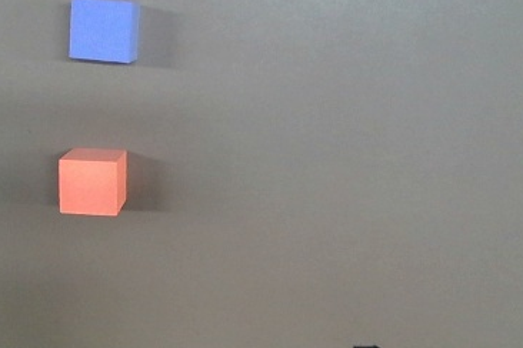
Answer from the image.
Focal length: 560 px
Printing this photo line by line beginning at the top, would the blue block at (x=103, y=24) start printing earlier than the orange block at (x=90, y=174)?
yes
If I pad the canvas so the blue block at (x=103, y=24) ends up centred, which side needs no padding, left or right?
right
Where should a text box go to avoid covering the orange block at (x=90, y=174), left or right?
right
